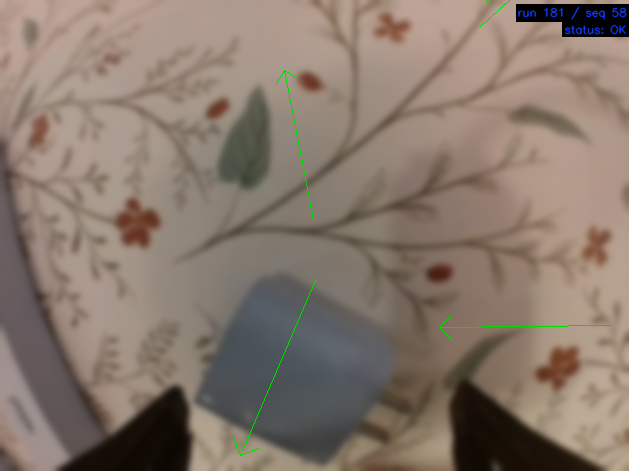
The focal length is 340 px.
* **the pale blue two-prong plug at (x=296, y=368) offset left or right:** left: 6 mm
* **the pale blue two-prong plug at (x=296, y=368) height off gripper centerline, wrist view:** up: 23 mm
